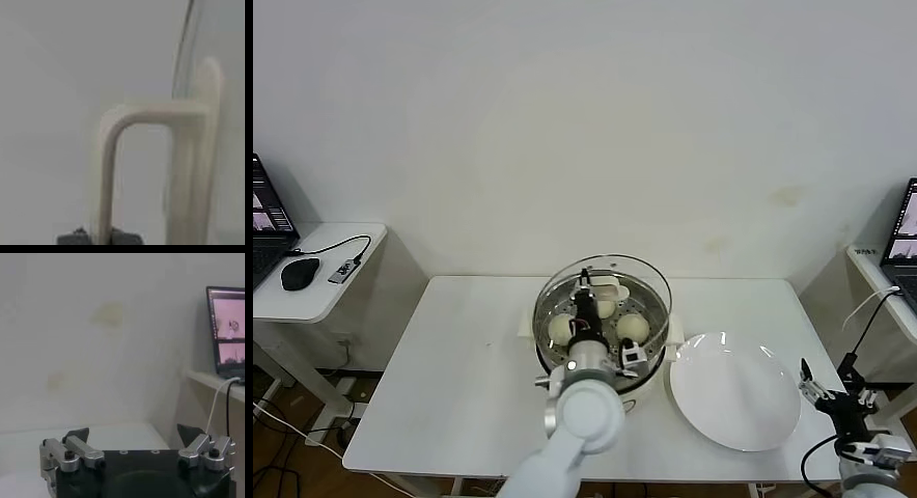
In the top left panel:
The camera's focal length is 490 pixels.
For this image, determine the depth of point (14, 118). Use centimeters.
It's about 50.7 centimeters away.
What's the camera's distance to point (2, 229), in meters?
Roughly 0.531 meters from the viewpoint.
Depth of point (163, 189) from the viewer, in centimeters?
53.5 centimeters or so.
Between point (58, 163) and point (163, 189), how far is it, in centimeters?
I'd say 11.6 centimeters.
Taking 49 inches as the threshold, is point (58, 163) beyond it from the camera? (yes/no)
No.
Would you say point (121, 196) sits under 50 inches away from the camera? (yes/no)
Yes.
